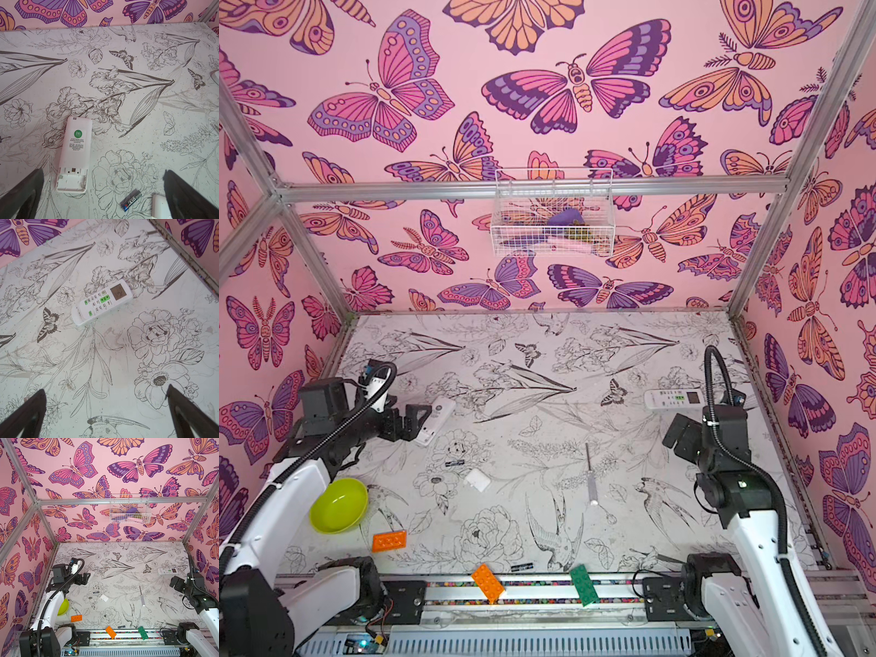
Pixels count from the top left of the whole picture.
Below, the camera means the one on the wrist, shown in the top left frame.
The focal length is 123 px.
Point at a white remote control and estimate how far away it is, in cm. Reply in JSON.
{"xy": [75, 151], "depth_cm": 23.0}
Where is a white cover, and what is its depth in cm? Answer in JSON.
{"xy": [159, 206], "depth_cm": 22.2}
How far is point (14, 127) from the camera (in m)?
0.245
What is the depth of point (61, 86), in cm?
31.0
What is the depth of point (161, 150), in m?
0.284
